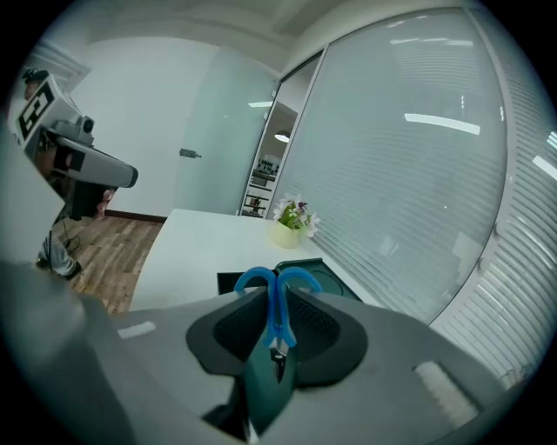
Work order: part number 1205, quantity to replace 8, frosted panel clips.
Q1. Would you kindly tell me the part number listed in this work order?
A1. 1205

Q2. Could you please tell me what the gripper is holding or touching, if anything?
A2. Blue-handled scissors

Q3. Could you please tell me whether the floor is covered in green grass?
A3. No, the floor has a brown wood-plank look.

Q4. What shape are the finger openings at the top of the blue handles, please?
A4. They are rounded loops.

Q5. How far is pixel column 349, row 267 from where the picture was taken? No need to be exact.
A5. 48 cm.

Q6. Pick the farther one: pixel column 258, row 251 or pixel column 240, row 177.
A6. Pixel column 240, row 177.

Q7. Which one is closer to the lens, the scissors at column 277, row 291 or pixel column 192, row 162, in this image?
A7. The scissors at column 277, row 291.

